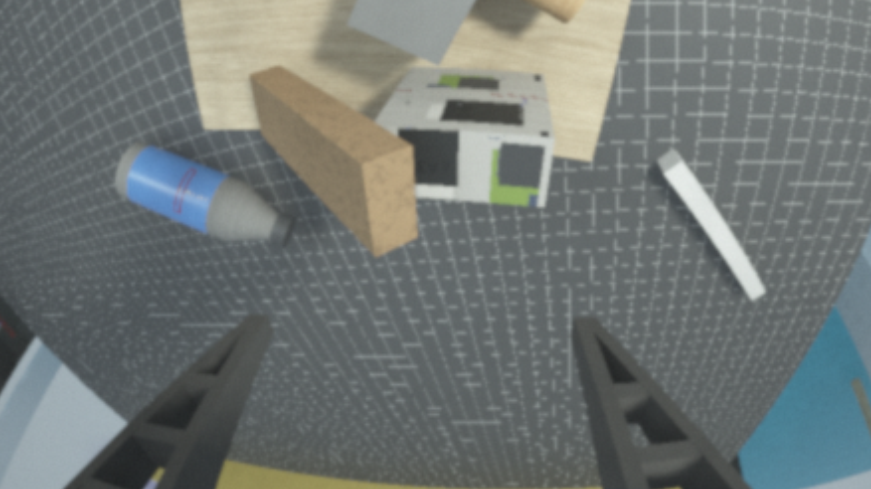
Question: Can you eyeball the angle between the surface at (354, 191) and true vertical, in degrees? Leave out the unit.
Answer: 45

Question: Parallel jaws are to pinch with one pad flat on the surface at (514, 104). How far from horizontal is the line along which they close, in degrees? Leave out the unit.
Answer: 0

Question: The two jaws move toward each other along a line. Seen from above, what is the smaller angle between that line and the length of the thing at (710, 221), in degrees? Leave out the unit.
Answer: 42

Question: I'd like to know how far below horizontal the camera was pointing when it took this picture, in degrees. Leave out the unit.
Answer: 49

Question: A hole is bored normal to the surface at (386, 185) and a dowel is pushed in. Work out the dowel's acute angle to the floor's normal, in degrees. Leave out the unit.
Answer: 45

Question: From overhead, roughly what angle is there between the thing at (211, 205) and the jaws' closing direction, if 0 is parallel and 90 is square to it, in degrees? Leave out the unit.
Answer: 24

